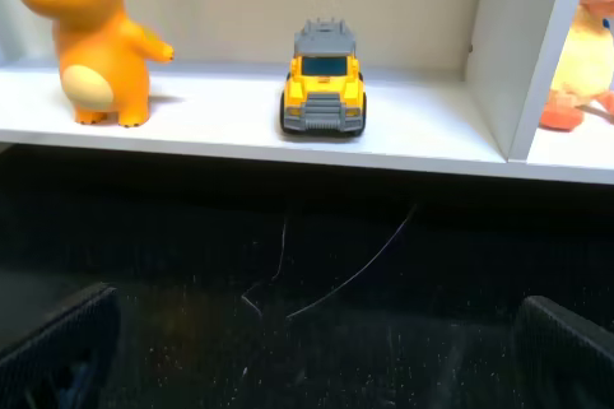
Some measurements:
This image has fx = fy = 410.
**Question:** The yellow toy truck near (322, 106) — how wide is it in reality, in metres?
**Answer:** 0.05m

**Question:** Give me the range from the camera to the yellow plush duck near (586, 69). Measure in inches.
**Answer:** 13in

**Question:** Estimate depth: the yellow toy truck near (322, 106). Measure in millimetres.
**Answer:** 278mm

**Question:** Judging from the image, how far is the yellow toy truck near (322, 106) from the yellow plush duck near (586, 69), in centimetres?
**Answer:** 22cm

